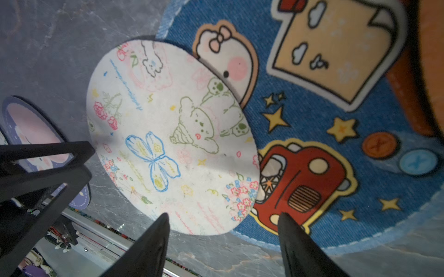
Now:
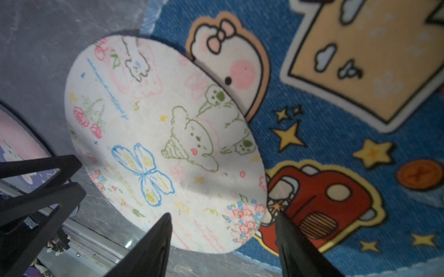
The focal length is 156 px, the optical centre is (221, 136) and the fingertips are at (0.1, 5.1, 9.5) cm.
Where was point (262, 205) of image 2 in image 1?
[256, 181]
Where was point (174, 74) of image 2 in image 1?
[183, 70]
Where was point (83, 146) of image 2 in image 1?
[100, 138]
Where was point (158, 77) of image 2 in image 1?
[170, 73]
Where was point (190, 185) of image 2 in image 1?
[194, 167]
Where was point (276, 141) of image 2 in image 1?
[266, 123]
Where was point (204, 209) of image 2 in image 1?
[206, 190]
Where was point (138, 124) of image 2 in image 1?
[151, 114]
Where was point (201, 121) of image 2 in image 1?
[204, 109]
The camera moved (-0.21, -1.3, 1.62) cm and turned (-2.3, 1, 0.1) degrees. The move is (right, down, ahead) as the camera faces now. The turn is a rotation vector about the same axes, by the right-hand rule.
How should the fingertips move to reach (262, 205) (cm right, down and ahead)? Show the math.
In image 1: (256, 181)
Lens distortion: small
Corrected for the turn = (256, 181) rotated by (2.3, -1, -0.1) degrees = (253, 174)
Disparity in y = 174 - 205 = -31 px
Pixels from centre = 174 - 136 = 38 px
Depth = (focal length * move down - pixels from centre * move ahead) / disparity = (156 * (-1.3) - 38 * 1.62) / (-31) = (-202.8 - 61.56) / (-31) = -264.36 / (-31) = 8.5 cm
Right of the camera: about 2.2 cm
Down from the camera: about 3.5 cm
Offset = (right, down, depth) - fingertips = (2.2, 3.5, 8.5) - (0.1, 5.1, 9.5) = (2.1, -1.6, -1.0) cm
Between the fingers? maybe
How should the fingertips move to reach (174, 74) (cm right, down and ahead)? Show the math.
In image 1: (183, 70)
Lens distortion: small, but non-square pixels can throw off triangulation
Depth by eye: about 8.0 cm
Right of the camera: about -2.4 cm
Down from the camera: about -2.9 cm
Offset = (right, down, depth) - fingertips = (-2.4, -2.9, 8.0) - (0.1, 5.1, 9.5) = (-2.5, -8.0, -1.5) cm
Between the fingers? no
